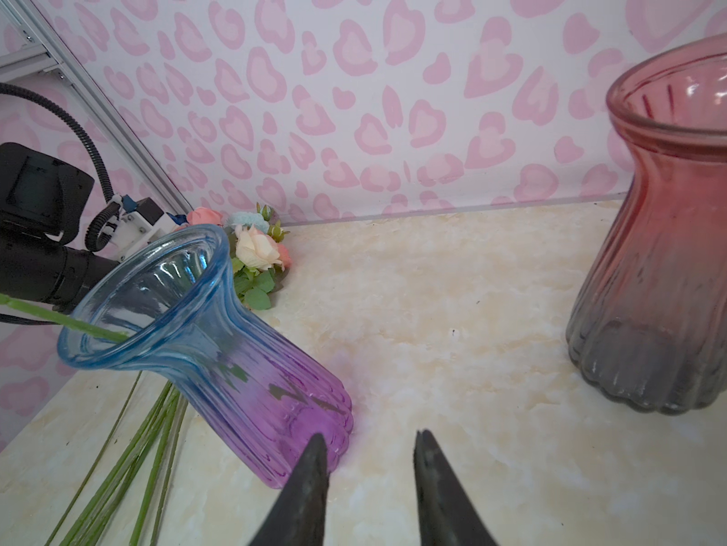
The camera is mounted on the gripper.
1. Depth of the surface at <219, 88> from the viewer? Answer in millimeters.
531 mm
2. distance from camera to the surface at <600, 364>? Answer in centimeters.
23.5 cm
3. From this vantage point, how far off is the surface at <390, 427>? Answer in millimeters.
295 mm
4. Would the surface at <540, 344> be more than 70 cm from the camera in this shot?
no
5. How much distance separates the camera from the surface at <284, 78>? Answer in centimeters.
48.0 cm
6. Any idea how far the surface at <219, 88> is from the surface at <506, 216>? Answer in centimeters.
51.6 cm
